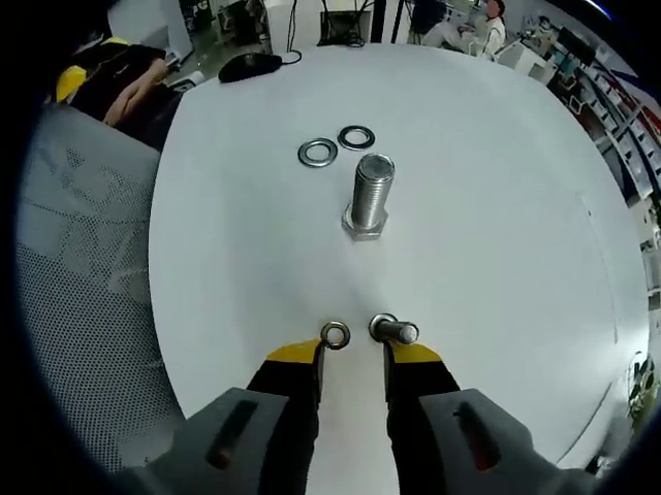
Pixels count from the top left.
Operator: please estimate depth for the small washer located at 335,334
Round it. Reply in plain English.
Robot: The depth of the small washer located at 335,334 is 13 cm.
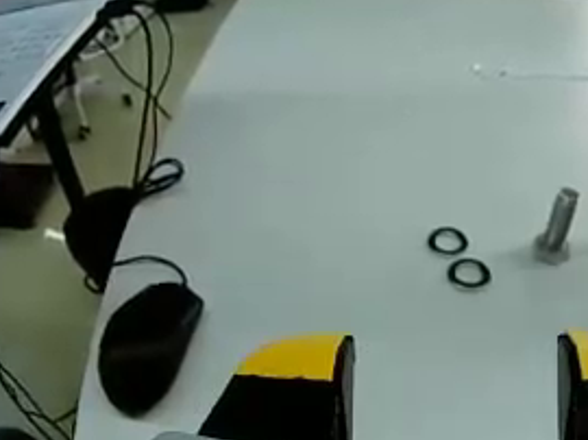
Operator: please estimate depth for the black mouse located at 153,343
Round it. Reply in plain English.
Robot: The depth of the black mouse located at 153,343 is 31 cm.
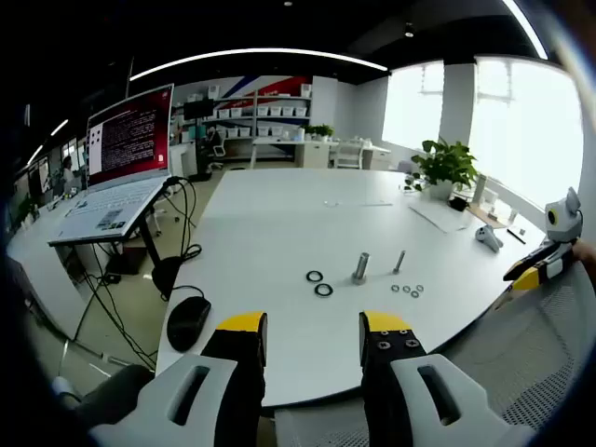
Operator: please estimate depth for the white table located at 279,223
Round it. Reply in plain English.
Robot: The depth of the white table located at 279,223 is 59 cm.
